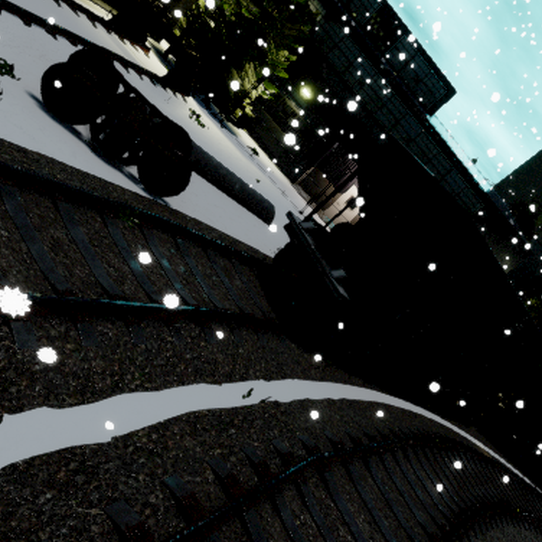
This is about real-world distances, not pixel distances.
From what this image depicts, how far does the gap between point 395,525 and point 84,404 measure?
564 cm

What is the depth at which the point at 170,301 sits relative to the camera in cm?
465

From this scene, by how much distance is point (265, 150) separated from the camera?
26848 millimetres

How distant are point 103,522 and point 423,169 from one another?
28.2 feet

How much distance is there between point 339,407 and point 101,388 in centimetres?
561

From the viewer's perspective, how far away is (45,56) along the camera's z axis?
10792mm

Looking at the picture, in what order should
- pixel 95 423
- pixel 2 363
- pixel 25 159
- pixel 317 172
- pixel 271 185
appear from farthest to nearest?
pixel 317 172, pixel 271 185, pixel 25 159, pixel 95 423, pixel 2 363

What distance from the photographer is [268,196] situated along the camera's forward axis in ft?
63.0

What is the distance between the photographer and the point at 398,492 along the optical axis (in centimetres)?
837

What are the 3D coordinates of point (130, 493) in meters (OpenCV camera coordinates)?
(-1.25, 2.02, 4.18)

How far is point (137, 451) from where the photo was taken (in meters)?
4.66

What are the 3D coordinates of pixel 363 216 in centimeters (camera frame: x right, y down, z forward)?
(240, -134, 1162)

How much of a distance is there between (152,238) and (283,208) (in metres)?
12.3

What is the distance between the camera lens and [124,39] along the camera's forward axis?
1792 cm

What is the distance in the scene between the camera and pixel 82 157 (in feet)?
28.6

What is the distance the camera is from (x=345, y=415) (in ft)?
29.9

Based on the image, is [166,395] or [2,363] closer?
[2,363]

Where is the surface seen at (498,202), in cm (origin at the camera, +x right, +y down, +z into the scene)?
(1446, -431, 2821)

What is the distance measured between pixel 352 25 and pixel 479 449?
21.4 meters

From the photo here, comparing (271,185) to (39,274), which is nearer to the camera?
(39,274)

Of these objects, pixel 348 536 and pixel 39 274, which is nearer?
pixel 39 274

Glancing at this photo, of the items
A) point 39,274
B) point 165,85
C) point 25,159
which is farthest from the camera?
point 165,85

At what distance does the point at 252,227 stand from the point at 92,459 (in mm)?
10367
